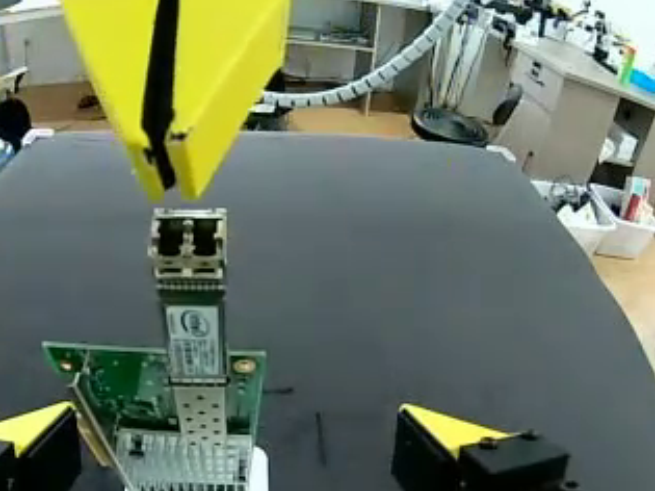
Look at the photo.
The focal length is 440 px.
**depth check: the optical module @ <188, 290> vs point <520, 327>, which is farther**
Point <520, 327>.

**How far back from the lens is the green board @ <94, 377>? No need to be exact.**
0.12 metres.

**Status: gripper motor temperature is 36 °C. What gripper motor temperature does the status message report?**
The reported gripper motor temperature is 36 °C.

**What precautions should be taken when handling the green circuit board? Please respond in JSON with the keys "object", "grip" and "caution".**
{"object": "green circuit board", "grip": "hold it gently by its edges", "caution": "avoid touching the components and guard against static discharge"}

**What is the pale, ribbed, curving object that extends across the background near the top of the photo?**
A flexible ribbed hose or cable sleeve

**Point <84, 483> and point <287, 225>: which is further from the camera?**
Point <287, 225>.

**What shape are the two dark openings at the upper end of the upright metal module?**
The two openings are roughly square.

